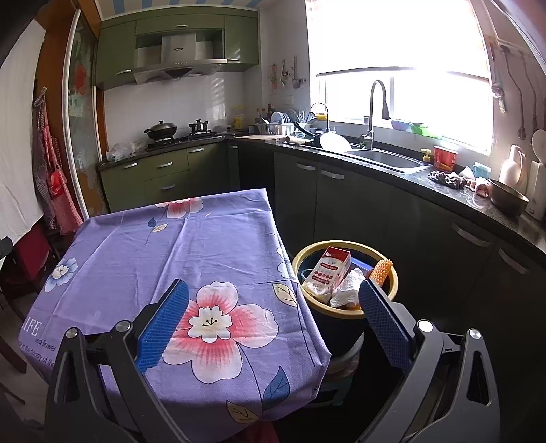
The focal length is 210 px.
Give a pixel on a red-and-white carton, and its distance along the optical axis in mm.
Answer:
(329,271), 382 mm

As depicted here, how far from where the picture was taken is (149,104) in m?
1.70

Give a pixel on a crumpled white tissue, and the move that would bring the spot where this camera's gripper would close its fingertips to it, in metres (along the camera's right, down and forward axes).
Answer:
(348, 288), offset (0.136, 0.076, 0.210)

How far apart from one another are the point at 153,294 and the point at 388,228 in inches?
28.08

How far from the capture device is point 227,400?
16.0 cm

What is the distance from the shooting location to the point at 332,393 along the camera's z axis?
480mm

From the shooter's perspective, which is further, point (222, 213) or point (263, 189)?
point (263, 189)

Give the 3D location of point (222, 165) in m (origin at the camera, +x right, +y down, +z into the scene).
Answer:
(-0.463, -0.571, 1.942)

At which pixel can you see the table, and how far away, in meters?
(143,252), 0.400 meters

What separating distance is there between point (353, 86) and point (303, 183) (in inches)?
36.48

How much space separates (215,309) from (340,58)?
174.0 centimetres

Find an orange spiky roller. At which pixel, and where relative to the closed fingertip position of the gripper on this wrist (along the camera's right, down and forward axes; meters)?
[381, 269], offset (0.220, 0.054, 0.243)

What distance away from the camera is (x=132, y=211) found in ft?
1.79

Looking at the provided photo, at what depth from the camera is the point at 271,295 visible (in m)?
0.30

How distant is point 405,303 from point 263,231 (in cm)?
62.5

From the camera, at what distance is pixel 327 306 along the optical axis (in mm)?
326

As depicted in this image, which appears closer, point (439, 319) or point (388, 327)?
point (388, 327)

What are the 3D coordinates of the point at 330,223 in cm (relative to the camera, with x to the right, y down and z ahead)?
(27.5, -0.8, 93.1)

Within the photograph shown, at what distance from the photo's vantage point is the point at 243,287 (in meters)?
0.32

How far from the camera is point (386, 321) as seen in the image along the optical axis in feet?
0.25

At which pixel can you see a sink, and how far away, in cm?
(386, 158), 93.6 cm

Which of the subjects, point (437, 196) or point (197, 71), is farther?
point (197, 71)
